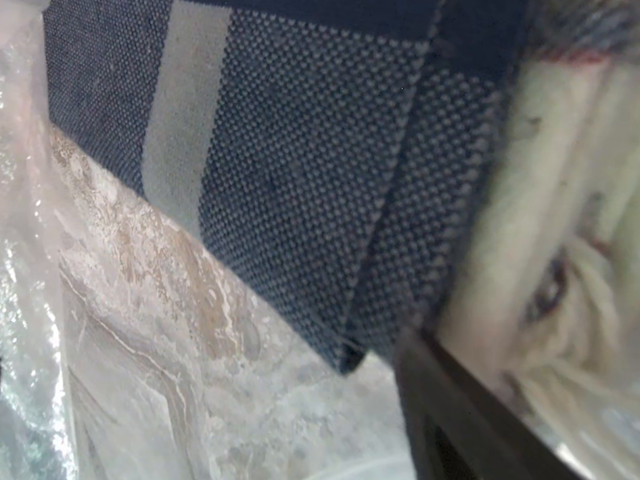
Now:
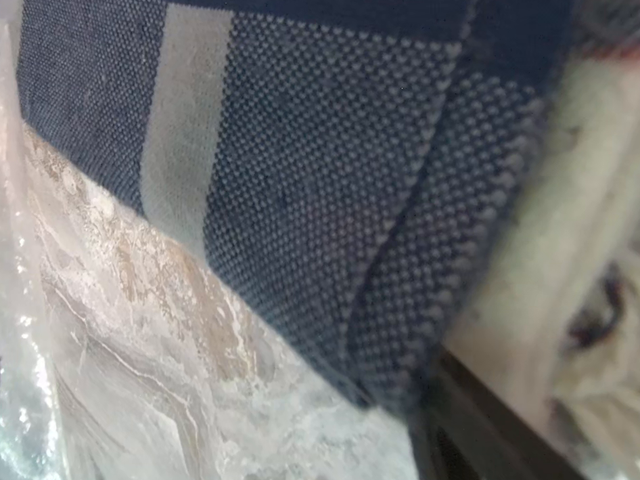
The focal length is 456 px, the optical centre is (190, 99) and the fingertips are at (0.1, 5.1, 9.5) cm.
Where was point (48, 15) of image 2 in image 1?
[63, 7]
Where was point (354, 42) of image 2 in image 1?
[336, 39]
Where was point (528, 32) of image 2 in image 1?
[487, 33]
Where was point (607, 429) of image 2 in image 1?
[549, 399]
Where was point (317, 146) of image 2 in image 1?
[302, 133]
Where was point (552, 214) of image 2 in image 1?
[518, 201]
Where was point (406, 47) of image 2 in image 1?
[381, 44]
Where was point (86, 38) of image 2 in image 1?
[97, 30]
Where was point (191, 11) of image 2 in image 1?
[194, 7]
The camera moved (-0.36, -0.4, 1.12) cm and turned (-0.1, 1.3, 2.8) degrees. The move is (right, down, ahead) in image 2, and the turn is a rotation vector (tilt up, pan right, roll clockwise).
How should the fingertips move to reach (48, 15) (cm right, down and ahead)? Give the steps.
Same point in image 1: (63, 7)
Lens distortion: small
Without the rotation = (63, 7) rotated by (0.1, -1.3, -2.8) degrees = (47, 12)
Parallax in y = 12 − 15 = -3 px, too small to triangulate
Depth ≈ 20.7 cm
Right of the camera ≈ -6.4 cm
Down from the camera ≈ -3.6 cm
Offset = (right, down, depth) − fingertips = (-6.4, -3.6, 20.7) − (0.1, 5.1, 9.5) = (-6.5, -8.7, 11.2) cm
Is that point where the fingertips would close? no
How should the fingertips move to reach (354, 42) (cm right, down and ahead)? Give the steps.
Same point in image 1: (336, 39)
Lens distortion: small
Without the rotation = (336, 39) rotated by (0.1, -1.3, -2.8) degrees = (322, 32)
Parallax in x = 322 − 354 = -32 px
Pixels from centre = 322 − 190 = 132 px
Depth = (focal length × move right − pixels from centre × move ahead) ÷ parallax = (456 × (-0.36) − 132 × 1.12) ÷ (-32) = (-164.16 − 147.84) ÷ (-32) = -312 ÷ (-32) = 9.8 cm
Right of the camera = (x − centre x) × depth ÷ focal length = (354 − 190) × 9.8 ÷ 456 = 3.5 cm
Down from the camera = (y − centre y) × depth ÷ focal length = (42 − 99) × 9.8 ÷ 456 = -1.2 cm
Offset = (right, down, depth) − fingertips = (3.5, -1.2, 9.8) − (0.1, 5.1, 9.5) = (3.4, -6.3, 0.3) cm
Is that point where the fingertips would close? no
